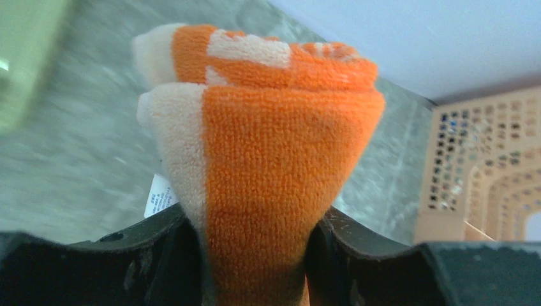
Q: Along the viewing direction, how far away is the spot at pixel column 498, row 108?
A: 52.6 cm
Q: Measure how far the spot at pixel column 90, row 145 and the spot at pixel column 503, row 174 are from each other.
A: 69.9 cm
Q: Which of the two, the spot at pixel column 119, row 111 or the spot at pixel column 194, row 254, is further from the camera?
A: the spot at pixel column 119, row 111
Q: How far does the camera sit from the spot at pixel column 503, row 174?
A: 54.3 cm
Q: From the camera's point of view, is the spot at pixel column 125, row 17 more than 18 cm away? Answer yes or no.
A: yes
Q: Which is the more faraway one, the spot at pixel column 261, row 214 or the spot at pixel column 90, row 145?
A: the spot at pixel column 90, row 145
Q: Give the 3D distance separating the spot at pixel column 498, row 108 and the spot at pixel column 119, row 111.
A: 64.6 cm
